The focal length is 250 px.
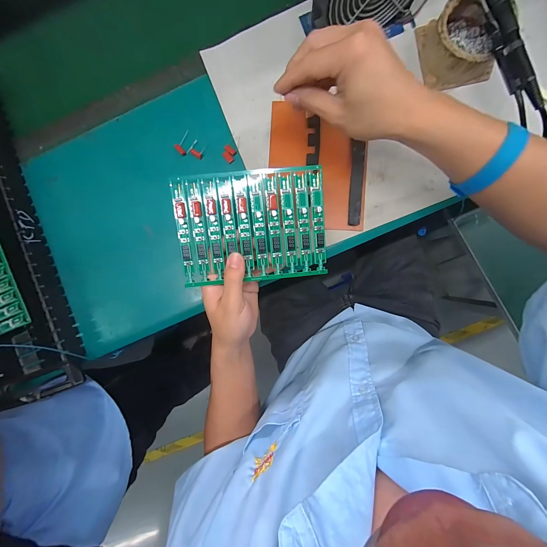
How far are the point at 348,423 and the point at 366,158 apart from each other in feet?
1.050

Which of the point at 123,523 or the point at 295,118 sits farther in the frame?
the point at 123,523

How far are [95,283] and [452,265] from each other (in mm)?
1140

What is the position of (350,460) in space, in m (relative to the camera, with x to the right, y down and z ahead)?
(0.062, 0.148, 0.198)

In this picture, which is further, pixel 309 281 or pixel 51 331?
pixel 309 281

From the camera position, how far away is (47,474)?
283 millimetres

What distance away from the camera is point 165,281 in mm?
380

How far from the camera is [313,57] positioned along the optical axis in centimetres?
22.2

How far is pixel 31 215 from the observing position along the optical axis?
354 millimetres

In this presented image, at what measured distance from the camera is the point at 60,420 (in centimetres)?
33.4

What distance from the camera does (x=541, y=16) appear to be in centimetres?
32.6

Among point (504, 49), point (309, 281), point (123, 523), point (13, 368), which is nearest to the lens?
point (504, 49)

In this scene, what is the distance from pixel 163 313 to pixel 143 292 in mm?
42

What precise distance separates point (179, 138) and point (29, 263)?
0.260 metres

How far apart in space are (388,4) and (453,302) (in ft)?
3.368

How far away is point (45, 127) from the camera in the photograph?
36.4 cm

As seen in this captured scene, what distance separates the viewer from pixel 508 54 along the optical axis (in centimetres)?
26.9

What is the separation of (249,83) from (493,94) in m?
0.309

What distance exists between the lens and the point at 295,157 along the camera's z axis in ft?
1.113

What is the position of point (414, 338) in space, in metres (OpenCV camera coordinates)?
(0.241, 0.110, 0.426)

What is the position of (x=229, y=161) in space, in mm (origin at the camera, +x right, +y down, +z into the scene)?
(-61, -155, 346)

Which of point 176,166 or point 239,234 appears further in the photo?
point 176,166

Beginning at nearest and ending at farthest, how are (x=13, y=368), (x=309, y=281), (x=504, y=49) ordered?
(x=504, y=49) → (x=13, y=368) → (x=309, y=281)
